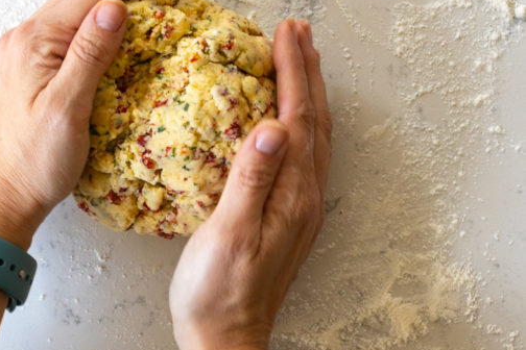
Prompt: If you measured the dough ball with a tape, what would you get along its longest side, in mm? Reply in plain English.
Response: The estimate for the length of the dough ball is 128 mm.

Prompt: Give me the depth of the dough ball. In mm, please. Reply in plain English.
Response: The dough ball has a depth from the camera of 532 mm.

